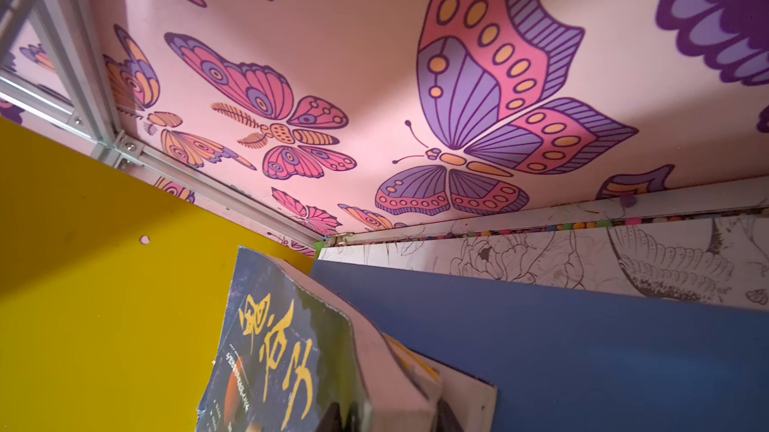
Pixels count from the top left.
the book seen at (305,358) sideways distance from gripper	Left: 3.2 cm.
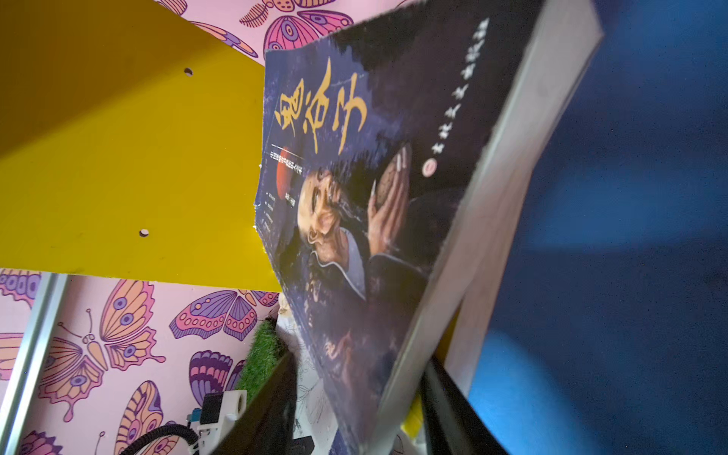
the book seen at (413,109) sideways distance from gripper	Right: 1.9 cm.
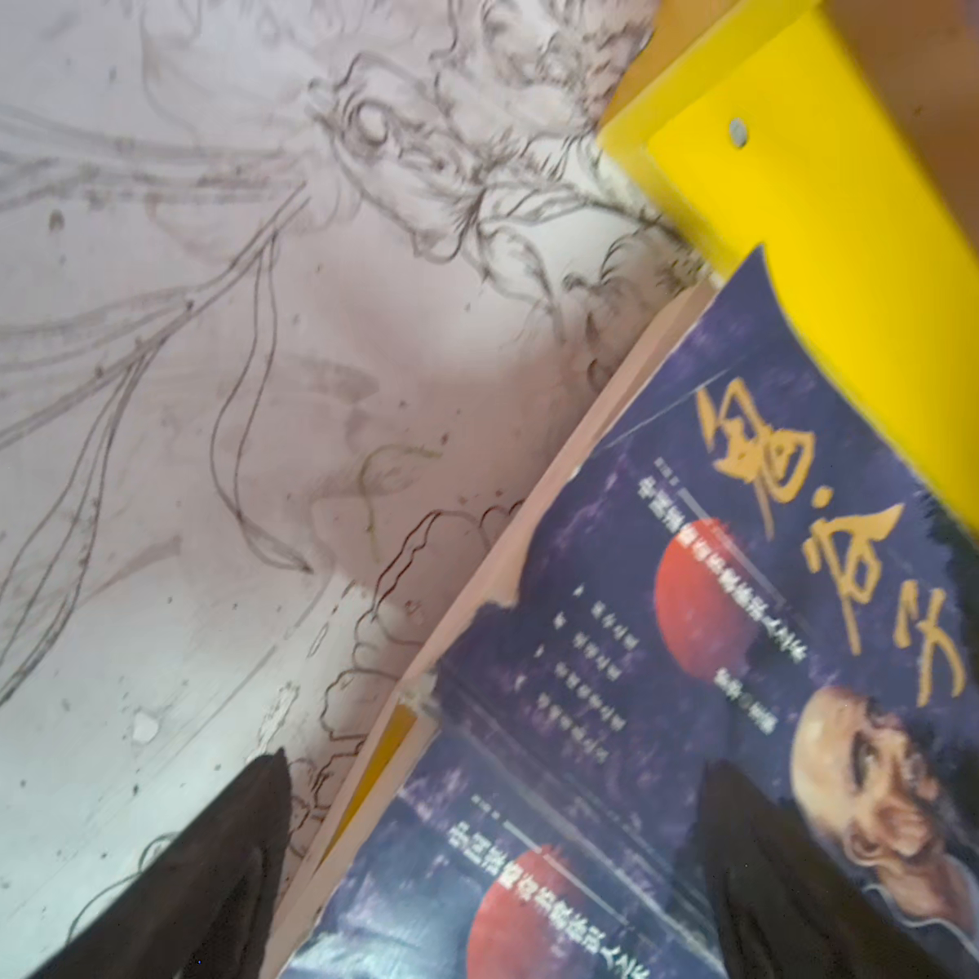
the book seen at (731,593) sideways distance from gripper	Right: 6.7 cm.
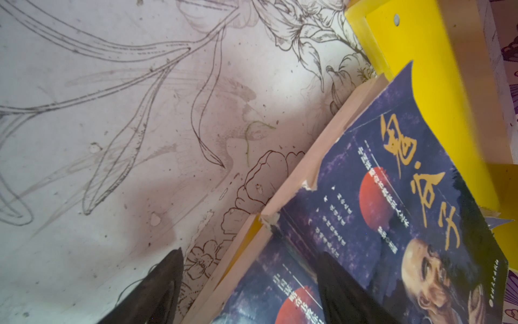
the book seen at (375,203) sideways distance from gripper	Right: 8.4 cm.
